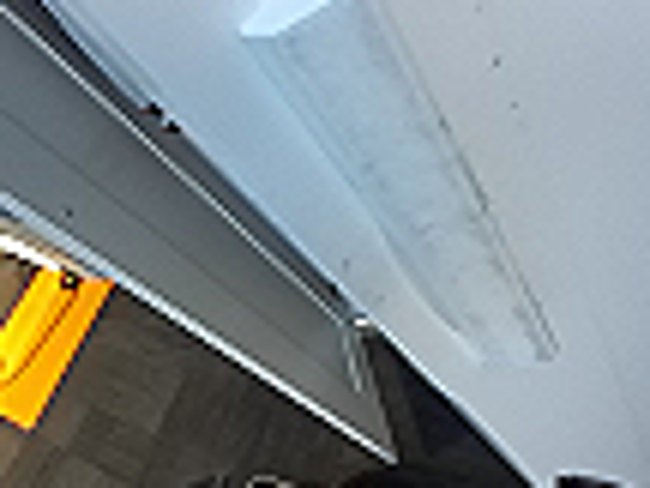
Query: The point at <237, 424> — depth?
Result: About 1.41 m
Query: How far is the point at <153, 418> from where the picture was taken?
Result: About 1.56 m
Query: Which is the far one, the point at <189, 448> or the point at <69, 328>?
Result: The point at <69, 328>
